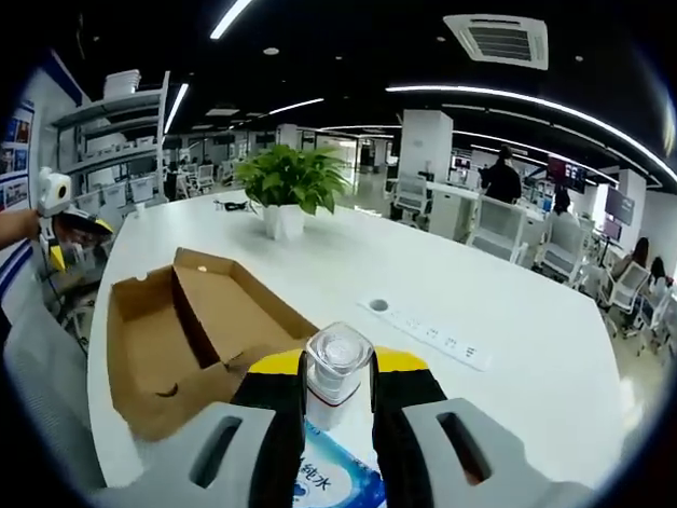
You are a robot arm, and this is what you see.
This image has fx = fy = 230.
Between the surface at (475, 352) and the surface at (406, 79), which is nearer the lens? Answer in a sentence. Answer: In the depth comparison of the surface at (406, 79) and the surface at (475, 352), the closer one is the surface at (475, 352).
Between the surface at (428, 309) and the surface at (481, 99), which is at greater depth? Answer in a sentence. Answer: Between the surface at (428, 309) and the surface at (481, 99), the more distant from the lens is the surface at (481, 99).
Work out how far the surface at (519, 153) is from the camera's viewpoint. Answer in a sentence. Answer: The surface at (519, 153) lies at roughly 157.2 in from the camera.
